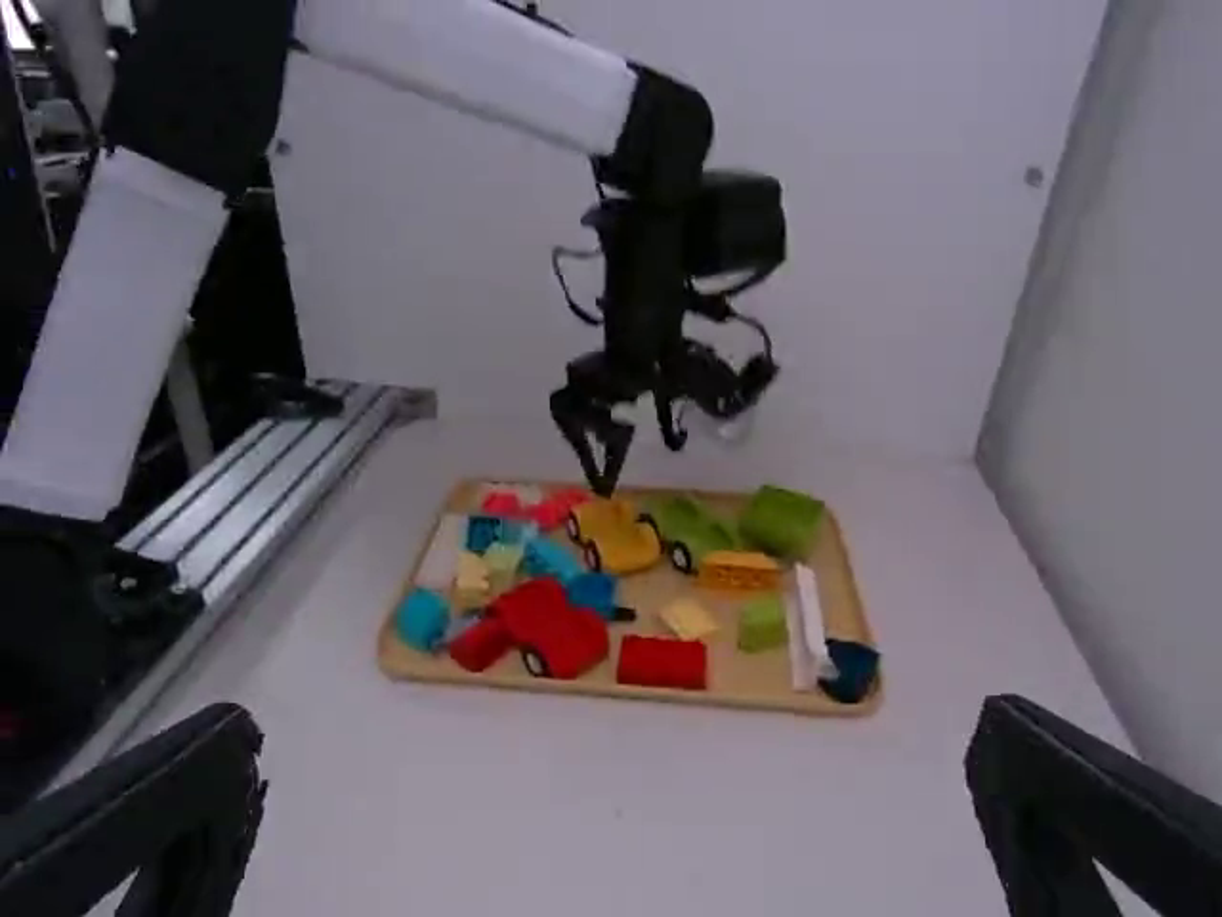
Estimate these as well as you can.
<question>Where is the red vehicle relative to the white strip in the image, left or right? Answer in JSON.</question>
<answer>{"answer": "left"}</answer>
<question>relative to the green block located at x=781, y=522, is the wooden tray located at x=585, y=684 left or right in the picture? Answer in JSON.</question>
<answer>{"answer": "left"}</answer>
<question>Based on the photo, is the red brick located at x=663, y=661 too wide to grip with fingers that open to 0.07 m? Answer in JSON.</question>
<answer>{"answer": false}</answer>
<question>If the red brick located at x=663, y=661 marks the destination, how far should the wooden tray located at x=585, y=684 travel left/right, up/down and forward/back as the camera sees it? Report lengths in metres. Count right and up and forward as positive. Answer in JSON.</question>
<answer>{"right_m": 0.056, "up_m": 0.016, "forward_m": 0.003}</answer>
